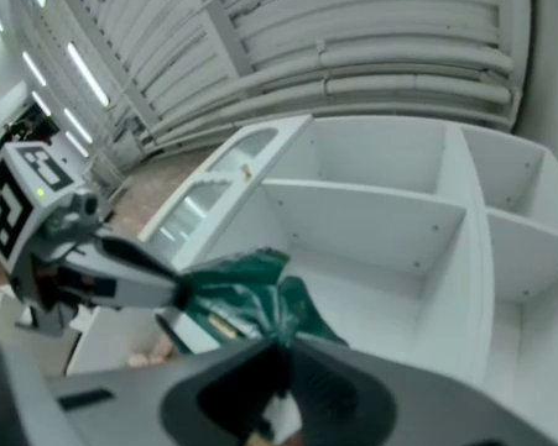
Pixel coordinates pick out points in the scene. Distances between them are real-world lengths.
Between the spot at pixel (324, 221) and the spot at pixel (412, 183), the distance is 36 cm.
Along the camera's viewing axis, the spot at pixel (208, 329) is 13 cm out.
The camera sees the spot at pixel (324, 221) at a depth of 41 cm.
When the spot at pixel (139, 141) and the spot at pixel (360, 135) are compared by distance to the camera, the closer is the spot at pixel (360, 135).
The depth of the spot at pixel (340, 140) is 56 cm.
